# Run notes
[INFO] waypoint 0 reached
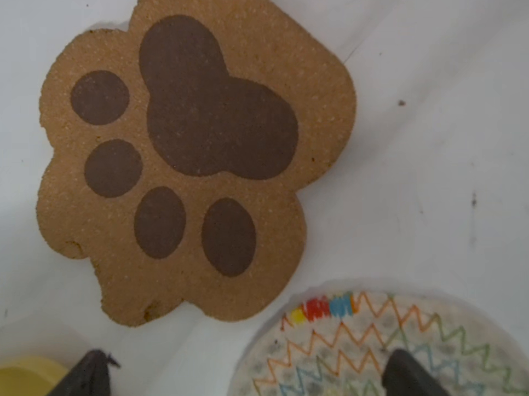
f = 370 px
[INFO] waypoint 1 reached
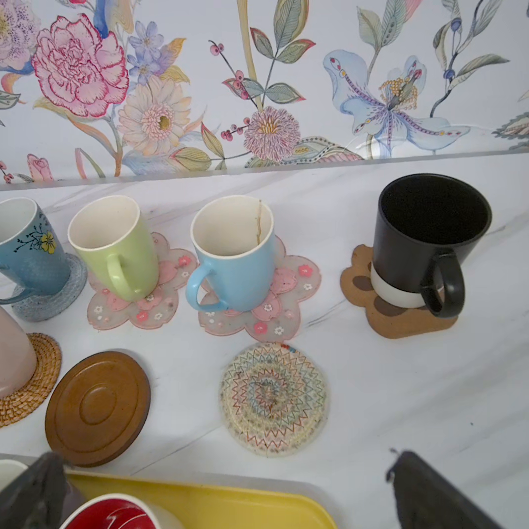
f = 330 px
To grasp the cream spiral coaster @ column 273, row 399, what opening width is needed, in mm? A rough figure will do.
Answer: Roughly 104 millimetres.
